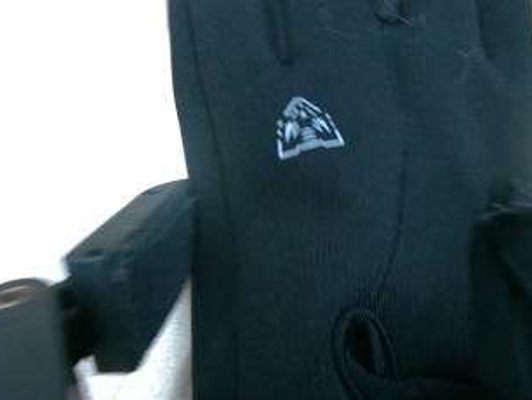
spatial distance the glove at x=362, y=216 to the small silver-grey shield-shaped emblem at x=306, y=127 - 1.1 in
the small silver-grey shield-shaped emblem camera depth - 3.9 in
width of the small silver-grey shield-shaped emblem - 0.6 in
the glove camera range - 3.7 in
